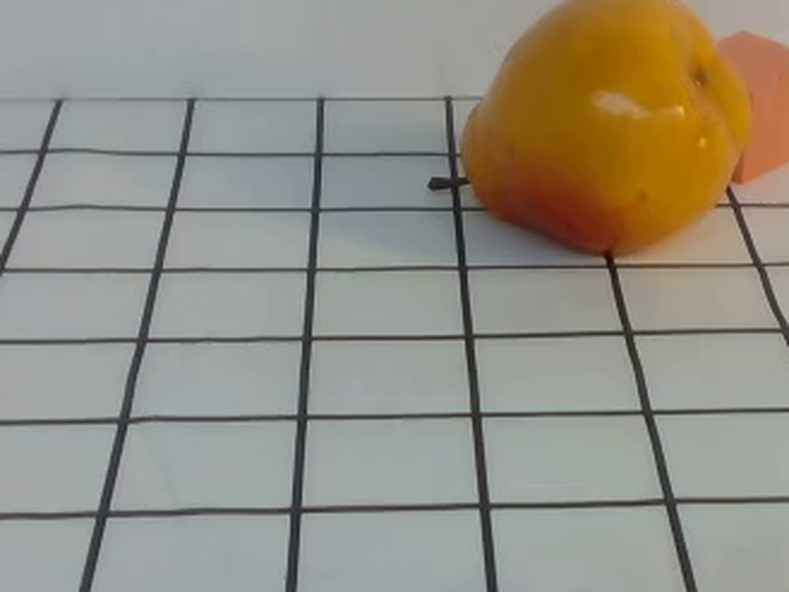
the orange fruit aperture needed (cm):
8
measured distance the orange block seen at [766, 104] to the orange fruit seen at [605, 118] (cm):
9
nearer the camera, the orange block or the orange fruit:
orange fruit
